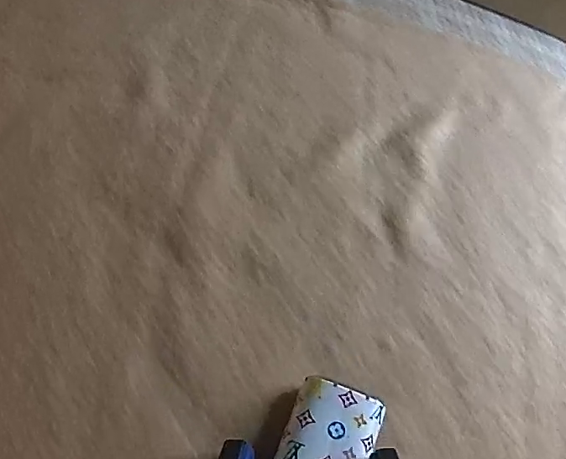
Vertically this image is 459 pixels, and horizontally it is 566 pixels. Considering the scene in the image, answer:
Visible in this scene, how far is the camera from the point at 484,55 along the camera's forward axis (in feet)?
0.806

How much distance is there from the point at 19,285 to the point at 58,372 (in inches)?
1.14

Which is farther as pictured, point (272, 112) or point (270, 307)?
point (272, 112)

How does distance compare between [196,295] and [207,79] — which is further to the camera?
[207,79]

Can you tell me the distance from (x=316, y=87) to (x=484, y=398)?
0.424 ft

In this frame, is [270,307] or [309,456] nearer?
[309,456]

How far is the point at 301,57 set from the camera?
8.17 inches

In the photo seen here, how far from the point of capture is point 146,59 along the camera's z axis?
190 millimetres

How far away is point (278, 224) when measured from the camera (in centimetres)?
15.9

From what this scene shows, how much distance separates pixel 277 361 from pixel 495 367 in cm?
6.9

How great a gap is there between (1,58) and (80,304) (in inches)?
4.72

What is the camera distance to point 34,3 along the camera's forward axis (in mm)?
204

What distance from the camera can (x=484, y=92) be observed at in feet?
0.737

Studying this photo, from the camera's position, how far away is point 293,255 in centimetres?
15.4

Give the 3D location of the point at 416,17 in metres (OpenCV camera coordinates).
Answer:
(0.070, -0.117, 0.256)

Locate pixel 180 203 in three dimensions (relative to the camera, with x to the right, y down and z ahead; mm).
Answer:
(-31, -8, 156)

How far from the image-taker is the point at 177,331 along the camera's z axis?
134mm
